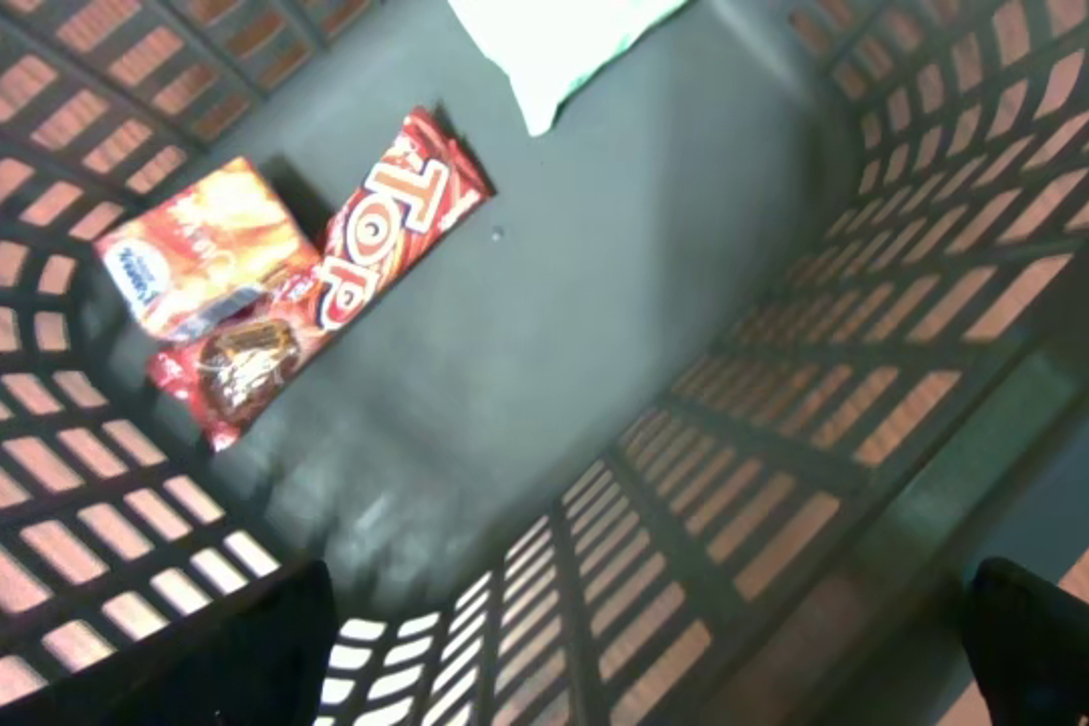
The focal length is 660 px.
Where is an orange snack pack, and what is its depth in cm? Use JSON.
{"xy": [216, 245], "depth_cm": 24.2}
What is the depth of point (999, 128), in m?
0.23
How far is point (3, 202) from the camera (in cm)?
20.3
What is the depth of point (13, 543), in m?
0.18
